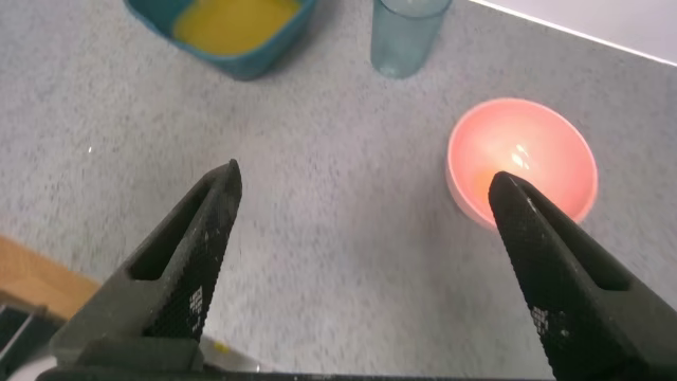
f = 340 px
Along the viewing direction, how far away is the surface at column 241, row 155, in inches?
16.4
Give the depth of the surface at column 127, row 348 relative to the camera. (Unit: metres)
0.061
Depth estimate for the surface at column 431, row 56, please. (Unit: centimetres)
46.8
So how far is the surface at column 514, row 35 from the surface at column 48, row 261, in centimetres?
65.2
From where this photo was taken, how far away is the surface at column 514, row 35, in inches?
19.0
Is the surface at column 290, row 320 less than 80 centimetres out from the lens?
yes
